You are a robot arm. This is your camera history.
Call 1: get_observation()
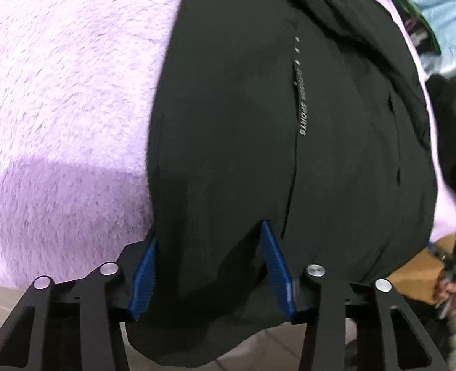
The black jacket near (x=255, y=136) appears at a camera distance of 12.4 cm.
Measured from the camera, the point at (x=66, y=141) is 8.5 cm away.
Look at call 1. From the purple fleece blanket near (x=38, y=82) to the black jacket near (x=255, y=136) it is 11.6 cm.
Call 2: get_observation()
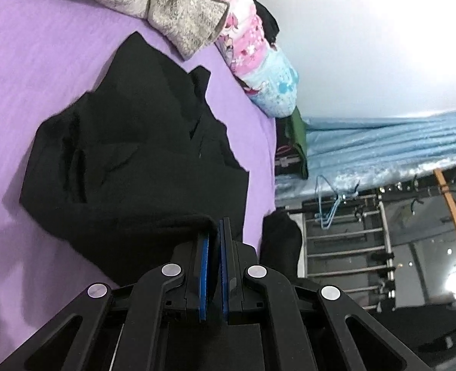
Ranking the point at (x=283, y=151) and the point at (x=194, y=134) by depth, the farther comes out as the point at (x=283, y=151).
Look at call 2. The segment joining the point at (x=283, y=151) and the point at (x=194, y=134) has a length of 92.0 cm.
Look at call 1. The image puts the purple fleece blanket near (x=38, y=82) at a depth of 7.7 cm.
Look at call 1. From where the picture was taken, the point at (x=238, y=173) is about 11.9 cm away.
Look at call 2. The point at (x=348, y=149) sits 148.6 cm from the camera.
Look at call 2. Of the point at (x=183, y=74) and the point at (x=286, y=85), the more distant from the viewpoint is the point at (x=286, y=85).
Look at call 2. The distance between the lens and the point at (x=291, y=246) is 82.1 cm.
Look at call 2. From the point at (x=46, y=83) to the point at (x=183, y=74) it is 29.9 cm.
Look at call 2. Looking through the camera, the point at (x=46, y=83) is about 20.4 cm away.
